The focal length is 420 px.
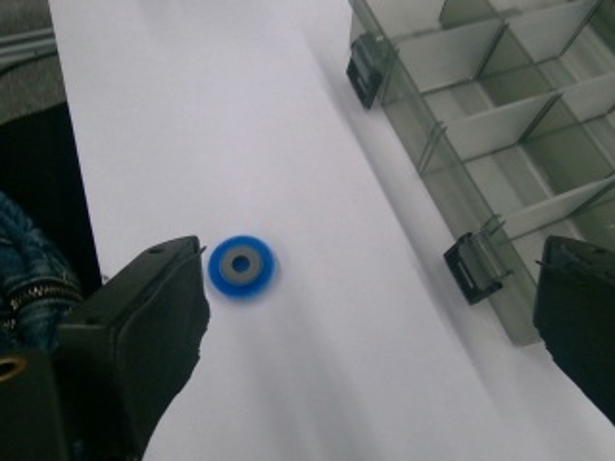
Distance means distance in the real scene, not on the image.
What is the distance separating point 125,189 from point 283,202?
0.077 m

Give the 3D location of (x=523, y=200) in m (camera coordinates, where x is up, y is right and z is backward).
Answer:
(0.016, 0.113, -0.211)

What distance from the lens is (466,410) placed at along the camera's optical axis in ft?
0.562

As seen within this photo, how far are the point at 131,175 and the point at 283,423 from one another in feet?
0.452

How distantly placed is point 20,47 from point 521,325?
1.286 metres

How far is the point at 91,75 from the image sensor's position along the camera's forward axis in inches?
9.38

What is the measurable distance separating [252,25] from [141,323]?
9.27 inches

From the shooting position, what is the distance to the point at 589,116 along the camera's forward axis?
22.7 centimetres

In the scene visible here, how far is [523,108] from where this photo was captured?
189mm

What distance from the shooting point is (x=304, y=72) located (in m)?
0.244

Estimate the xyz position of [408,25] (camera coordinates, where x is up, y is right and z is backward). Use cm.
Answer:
(12.9, 6.4, -25.9)

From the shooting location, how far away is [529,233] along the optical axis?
0.202 meters

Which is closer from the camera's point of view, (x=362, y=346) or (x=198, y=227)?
(x=362, y=346)

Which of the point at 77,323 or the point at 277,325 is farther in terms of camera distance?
the point at 277,325

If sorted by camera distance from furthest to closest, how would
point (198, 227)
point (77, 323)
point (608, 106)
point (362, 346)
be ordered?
point (608, 106) → point (198, 227) → point (362, 346) → point (77, 323)

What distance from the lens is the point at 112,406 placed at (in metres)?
0.064

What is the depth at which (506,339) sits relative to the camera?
0.601ft

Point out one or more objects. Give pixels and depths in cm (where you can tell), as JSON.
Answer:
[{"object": "blue ring", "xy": [241, 266]}, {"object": "black latch", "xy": [475, 266], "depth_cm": 17.0}]
